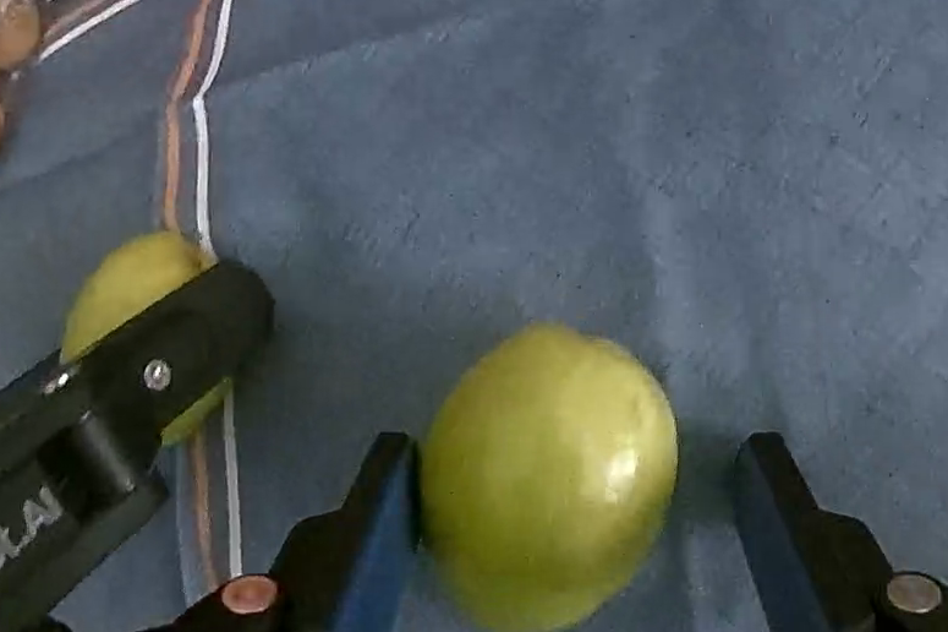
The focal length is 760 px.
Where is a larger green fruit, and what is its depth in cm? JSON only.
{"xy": [552, 453], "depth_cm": 10.3}
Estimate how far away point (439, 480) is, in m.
0.109
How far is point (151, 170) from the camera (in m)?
0.175
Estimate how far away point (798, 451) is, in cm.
11.9
